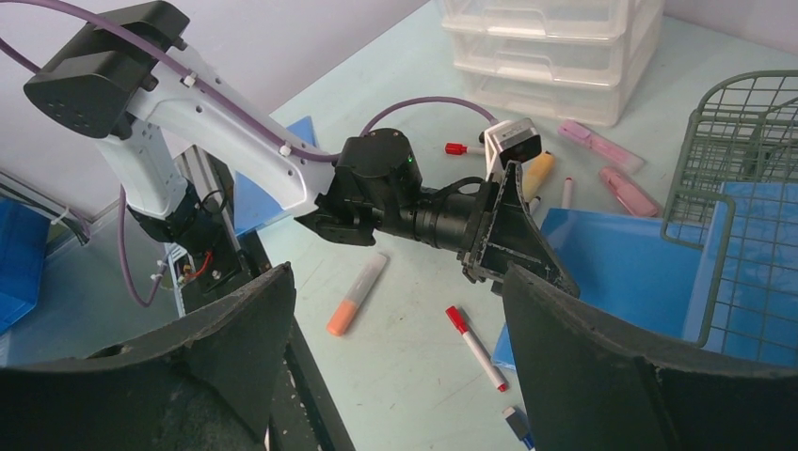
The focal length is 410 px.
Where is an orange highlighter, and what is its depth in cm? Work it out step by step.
Location: (344, 314)
Edges: (333, 333), (380, 253)
Span in pixels = √((380 - 333)² + (333 - 253)²) = 93 px
True span ≈ 11.9 cm
Depth = focal length × true span / span in pixels = 410 × 11.9 / 93 = 52.5 cm
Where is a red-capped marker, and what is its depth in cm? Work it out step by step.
Location: (453, 312)
Edges: (449, 307), (505, 391)
Span in pixels = √((505 - 449)² + (391 - 307)²) = 101 px
True span ≈ 10.4 cm
Depth = focal length × true span / span in pixels = 410 × 10.4 / 101 = 42.2 cm
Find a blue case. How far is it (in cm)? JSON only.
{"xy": [23, 225], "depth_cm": 84.8}
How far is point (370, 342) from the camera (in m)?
0.489
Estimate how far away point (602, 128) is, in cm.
53.7
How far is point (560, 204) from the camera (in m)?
0.496
